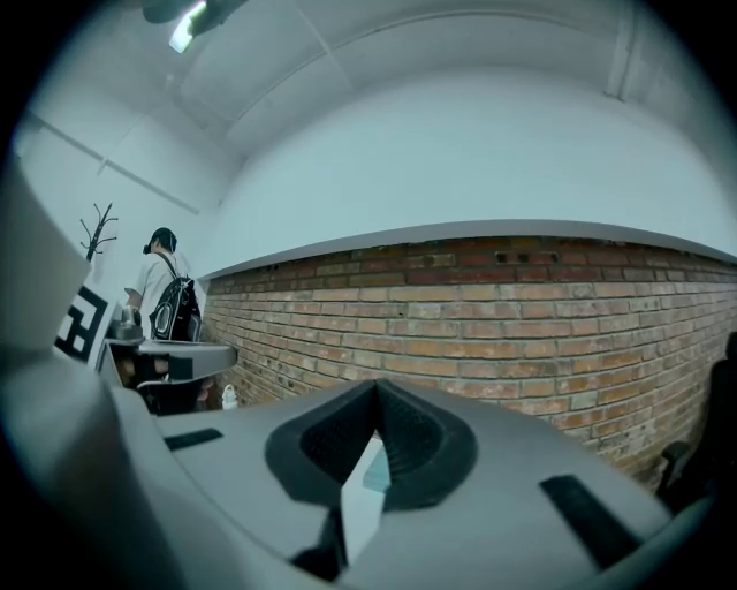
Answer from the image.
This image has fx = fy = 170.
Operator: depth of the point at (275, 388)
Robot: ~717 millimeters
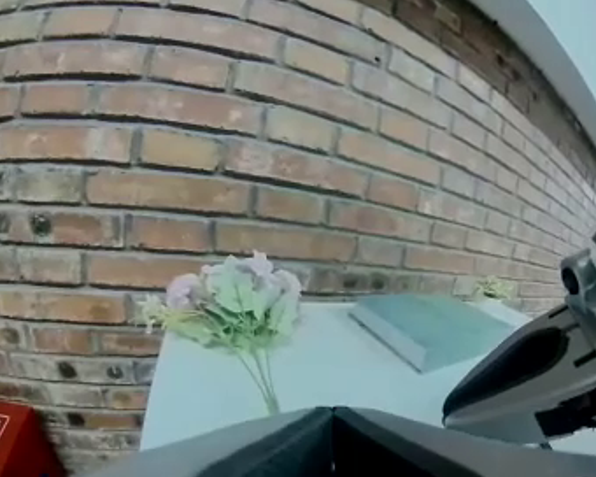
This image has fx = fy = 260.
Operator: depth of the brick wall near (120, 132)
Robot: ~327 millimeters
